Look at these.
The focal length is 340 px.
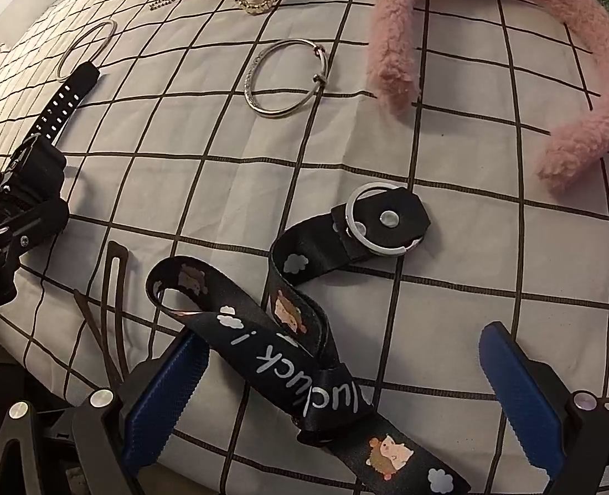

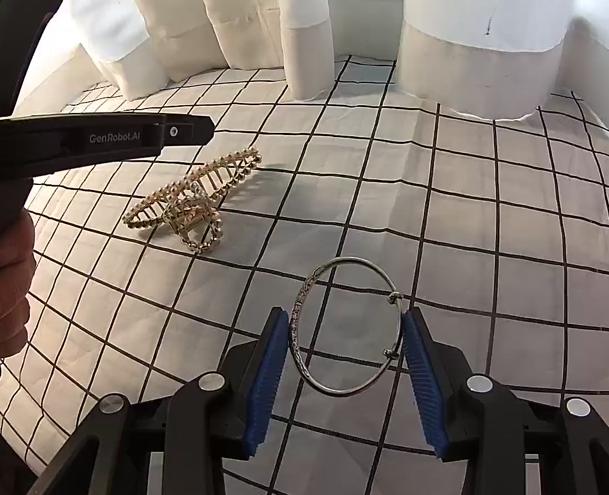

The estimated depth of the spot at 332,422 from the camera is 17.7cm.
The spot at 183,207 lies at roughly 25.4cm from the camera.
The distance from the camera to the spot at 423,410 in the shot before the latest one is 10.2cm.
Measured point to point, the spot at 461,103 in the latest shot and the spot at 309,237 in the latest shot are 18.2cm apart.
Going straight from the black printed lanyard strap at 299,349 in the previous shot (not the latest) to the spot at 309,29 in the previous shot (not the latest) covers 16.5cm.
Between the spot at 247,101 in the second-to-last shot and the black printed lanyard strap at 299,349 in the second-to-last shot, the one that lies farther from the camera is the spot at 247,101 in the second-to-last shot.
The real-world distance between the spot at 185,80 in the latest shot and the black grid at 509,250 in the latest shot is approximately 42.7cm.
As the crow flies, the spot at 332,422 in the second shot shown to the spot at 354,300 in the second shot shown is 7.7cm.
